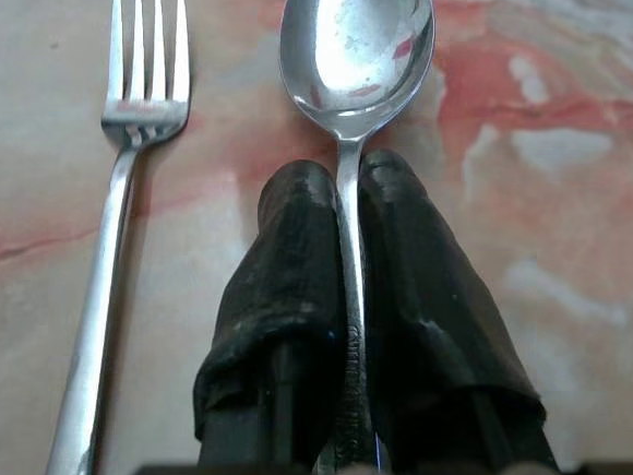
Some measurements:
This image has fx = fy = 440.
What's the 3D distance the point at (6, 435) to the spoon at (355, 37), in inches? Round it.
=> 5
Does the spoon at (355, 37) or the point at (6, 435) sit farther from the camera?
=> spoon at (355, 37)
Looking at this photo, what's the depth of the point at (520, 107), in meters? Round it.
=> 0.15
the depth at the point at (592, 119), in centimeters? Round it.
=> 15
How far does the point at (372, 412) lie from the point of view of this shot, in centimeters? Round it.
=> 7
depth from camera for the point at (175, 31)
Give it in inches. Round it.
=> 6
